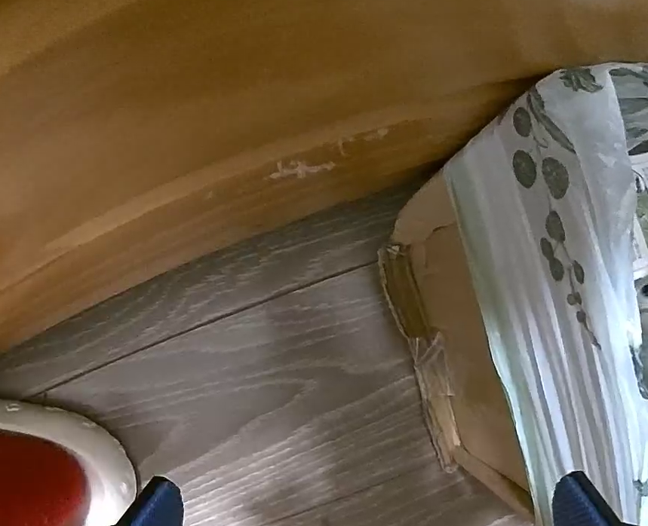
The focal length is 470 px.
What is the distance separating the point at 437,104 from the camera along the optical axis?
0.13 meters

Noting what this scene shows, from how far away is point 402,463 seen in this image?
0.30 metres

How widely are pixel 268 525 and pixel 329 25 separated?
32.0cm

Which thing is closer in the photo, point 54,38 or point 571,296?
point 54,38

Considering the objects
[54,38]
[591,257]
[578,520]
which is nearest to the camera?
[54,38]

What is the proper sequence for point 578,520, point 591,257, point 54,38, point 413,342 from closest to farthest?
point 54,38, point 578,520, point 591,257, point 413,342

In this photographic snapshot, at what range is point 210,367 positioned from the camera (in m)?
0.31

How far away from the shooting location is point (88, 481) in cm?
27.2

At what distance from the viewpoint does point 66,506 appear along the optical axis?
24.8cm

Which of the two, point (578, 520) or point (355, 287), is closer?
point (578, 520)

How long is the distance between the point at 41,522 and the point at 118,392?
0.358 ft

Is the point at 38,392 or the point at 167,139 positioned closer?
the point at 167,139

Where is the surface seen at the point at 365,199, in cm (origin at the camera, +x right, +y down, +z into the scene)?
(2.8, -4.5, 32.8)

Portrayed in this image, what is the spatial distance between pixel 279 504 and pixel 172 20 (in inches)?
12.41

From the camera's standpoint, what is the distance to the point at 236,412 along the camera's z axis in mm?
304

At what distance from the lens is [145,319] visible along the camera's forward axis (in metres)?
0.31

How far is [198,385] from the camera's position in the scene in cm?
30.6

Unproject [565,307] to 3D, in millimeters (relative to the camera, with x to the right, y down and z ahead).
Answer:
(77, 12, 135)

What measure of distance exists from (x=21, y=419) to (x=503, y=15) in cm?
35.0

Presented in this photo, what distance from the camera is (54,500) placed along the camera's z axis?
0.791 ft

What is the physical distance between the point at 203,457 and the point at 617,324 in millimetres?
277

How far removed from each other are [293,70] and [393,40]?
0.02 m

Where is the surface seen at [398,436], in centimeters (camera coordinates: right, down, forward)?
(5.1, 12.0, 30.7)
